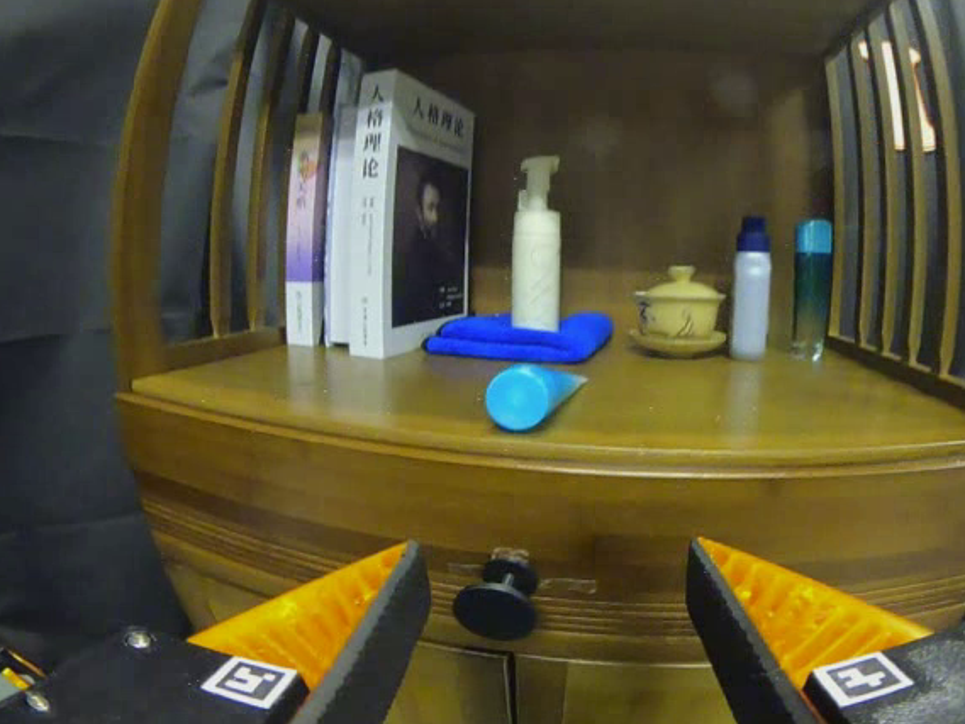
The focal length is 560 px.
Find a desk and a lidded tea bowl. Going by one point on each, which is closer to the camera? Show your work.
Desk: at (813, 404), depth ≈ 30.9 cm
Lidded tea bowl: at (679, 311), depth ≈ 45.7 cm
Comparison: 30.9 < 45.7
Closer to the camera: desk
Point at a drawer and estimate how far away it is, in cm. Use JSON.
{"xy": [575, 531], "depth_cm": 23.7}
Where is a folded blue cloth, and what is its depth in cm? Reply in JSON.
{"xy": [521, 336], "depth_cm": 44.9}
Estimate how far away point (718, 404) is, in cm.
31.9
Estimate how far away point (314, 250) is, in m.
0.46
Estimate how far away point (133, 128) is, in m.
0.26
